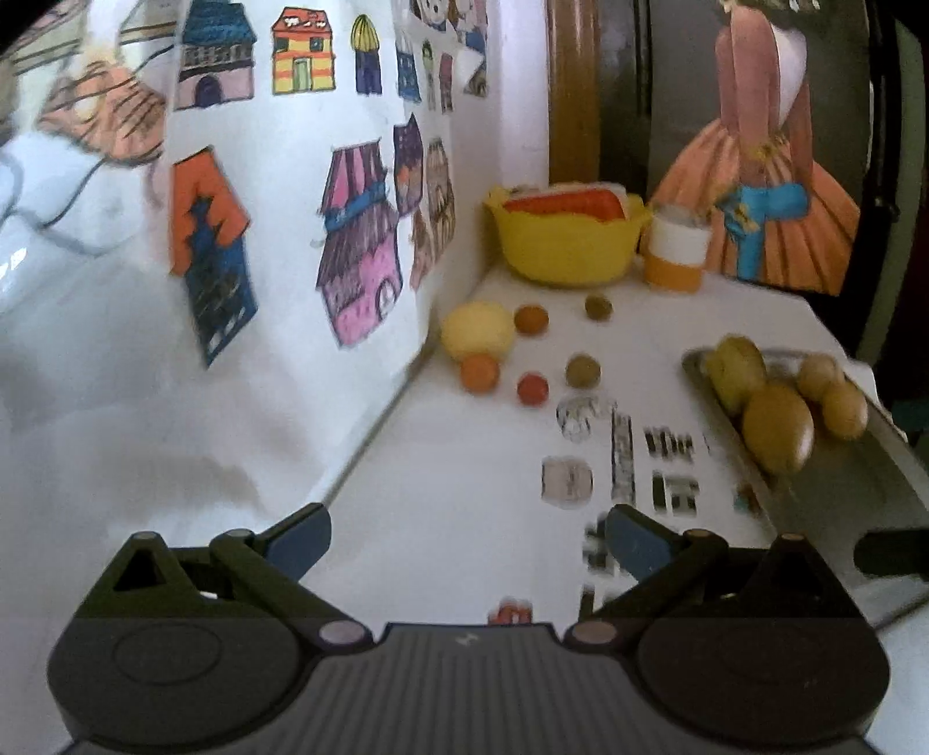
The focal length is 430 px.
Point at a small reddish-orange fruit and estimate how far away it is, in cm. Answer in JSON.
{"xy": [479, 368], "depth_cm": 32.7}
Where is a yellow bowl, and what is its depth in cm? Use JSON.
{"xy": [566, 247], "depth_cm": 44.2}
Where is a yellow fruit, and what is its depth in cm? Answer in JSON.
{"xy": [778, 431], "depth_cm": 23.1}
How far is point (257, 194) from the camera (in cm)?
14.8
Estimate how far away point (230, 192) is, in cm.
13.5
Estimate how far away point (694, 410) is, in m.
0.313
